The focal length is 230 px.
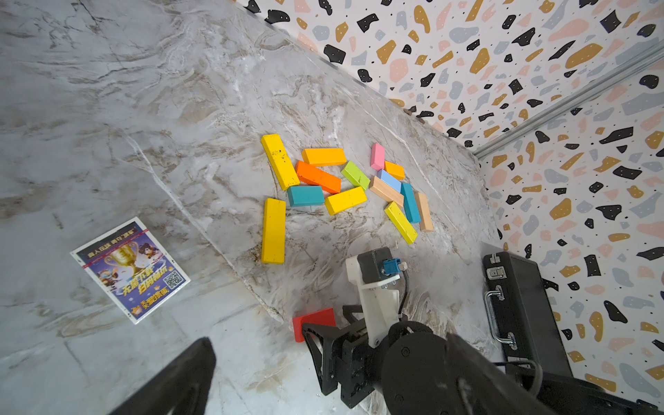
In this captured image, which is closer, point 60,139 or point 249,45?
point 60,139

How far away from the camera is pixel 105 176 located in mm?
267

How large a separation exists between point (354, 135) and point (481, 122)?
0.510 metres

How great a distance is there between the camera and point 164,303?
26.0 centimetres

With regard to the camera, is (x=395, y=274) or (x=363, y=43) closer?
(x=395, y=274)

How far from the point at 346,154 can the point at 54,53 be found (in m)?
0.426

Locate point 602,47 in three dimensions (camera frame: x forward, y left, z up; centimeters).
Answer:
(56.7, -66.5, 38.3)

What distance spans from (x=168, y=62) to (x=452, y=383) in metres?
0.474

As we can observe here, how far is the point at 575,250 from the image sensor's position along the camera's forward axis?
2.065ft

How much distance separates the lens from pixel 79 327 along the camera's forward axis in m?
0.221

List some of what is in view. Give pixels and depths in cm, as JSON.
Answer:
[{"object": "printed card", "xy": [130, 269], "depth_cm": 24.0}]

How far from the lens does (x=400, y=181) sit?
0.562m

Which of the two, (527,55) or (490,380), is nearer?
(490,380)

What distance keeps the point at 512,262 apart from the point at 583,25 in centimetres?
52.7

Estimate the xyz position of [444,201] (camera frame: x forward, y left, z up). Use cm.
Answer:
(63.6, -31.8, 3.7)

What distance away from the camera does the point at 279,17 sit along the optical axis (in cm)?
50.7

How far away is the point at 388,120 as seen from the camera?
0.617m

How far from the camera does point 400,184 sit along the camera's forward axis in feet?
1.743
